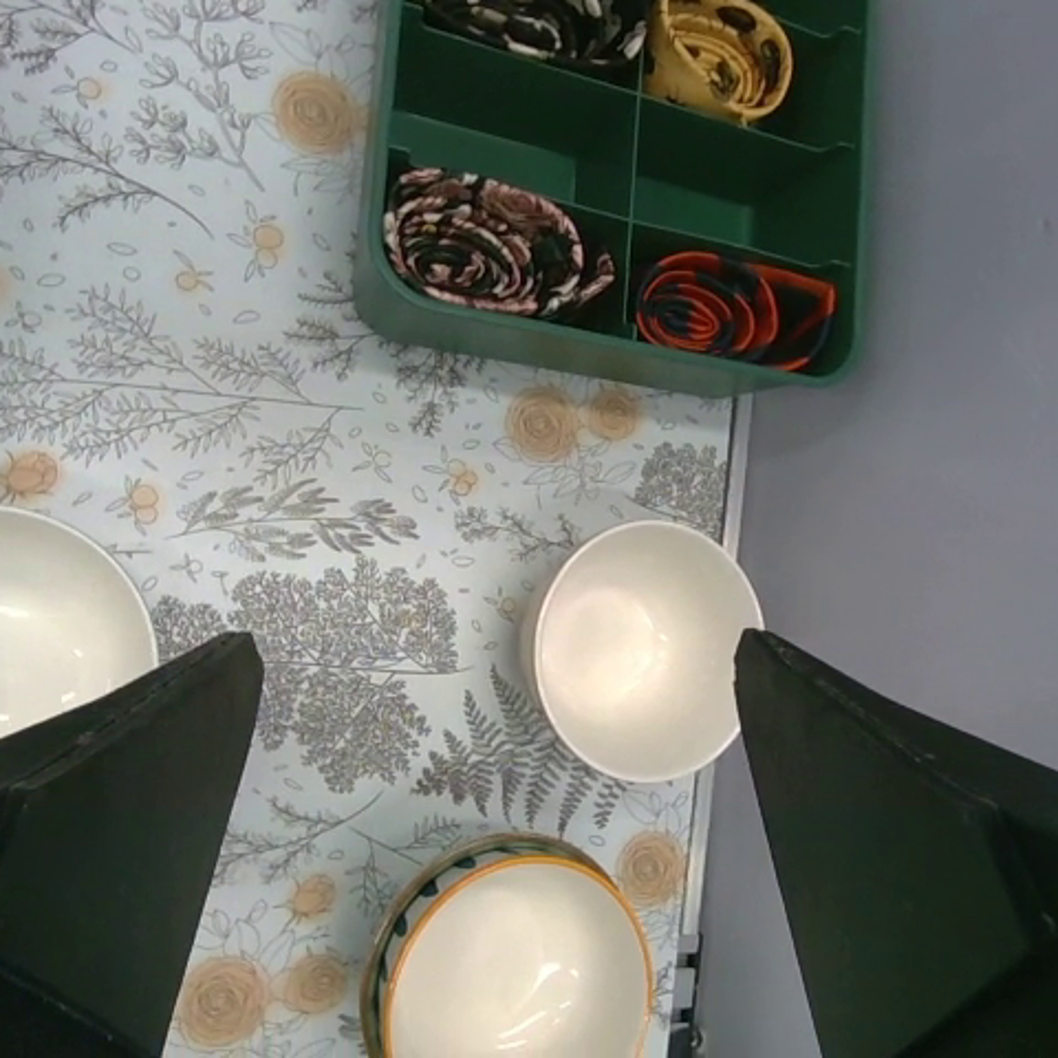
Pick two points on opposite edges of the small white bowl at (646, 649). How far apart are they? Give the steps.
Real span ≈ 11.5 cm
Edges: (610, 775), (668, 523)
Span in pixels = √((668 − 610)² + (775 − 523)²) = 259 px
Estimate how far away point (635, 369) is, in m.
0.408
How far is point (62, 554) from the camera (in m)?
0.317
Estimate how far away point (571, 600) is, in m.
0.441
